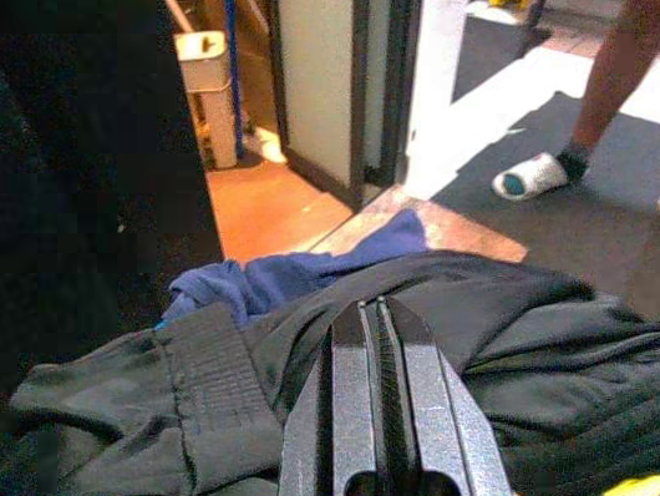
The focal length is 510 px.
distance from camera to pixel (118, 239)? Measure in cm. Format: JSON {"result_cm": 41.4}
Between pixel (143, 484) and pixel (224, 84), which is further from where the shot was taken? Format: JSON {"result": "pixel (224, 84)"}
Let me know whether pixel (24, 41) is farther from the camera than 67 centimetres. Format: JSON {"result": false}
